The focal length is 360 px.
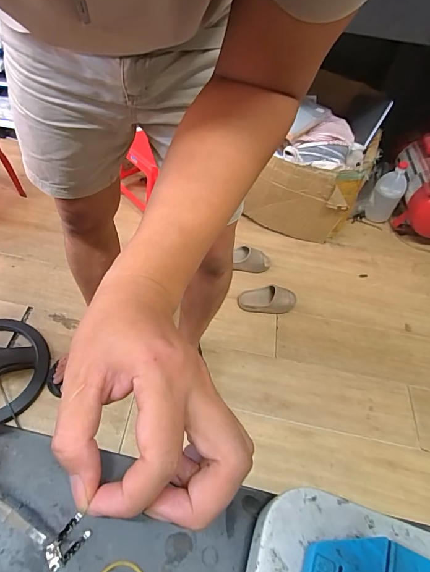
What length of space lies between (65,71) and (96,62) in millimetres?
48

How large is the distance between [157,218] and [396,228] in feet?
4.94

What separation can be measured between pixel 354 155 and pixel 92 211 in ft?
3.41

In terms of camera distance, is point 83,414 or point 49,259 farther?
point 49,259

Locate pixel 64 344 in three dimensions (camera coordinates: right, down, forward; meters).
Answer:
(-0.459, 0.176, 1.050)

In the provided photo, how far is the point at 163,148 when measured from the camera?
0.57m

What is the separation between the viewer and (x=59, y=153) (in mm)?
567

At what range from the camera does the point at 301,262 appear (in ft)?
4.61

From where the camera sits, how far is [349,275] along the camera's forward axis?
1.40 meters

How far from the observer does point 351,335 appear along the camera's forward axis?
1246 mm

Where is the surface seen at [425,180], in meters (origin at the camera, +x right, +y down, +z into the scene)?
(0.750, -0.384, 1.412)

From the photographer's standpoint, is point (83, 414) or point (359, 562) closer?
point (359, 562)

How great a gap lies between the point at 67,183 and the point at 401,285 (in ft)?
4.05

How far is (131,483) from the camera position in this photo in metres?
0.17

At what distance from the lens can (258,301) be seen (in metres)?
1.23

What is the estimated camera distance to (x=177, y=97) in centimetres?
49.9

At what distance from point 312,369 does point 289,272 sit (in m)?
0.38

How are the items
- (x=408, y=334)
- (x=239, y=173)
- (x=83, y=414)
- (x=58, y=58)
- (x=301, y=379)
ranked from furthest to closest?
(x=408, y=334) > (x=301, y=379) > (x=58, y=58) > (x=239, y=173) > (x=83, y=414)

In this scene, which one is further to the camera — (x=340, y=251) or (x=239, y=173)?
(x=340, y=251)

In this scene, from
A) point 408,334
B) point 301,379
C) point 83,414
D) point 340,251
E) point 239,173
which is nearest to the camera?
point 83,414

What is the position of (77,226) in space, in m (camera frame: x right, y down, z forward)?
(-0.288, -0.125, 0.725)

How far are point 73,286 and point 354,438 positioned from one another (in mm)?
964

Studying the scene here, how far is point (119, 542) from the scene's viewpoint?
18.0 centimetres
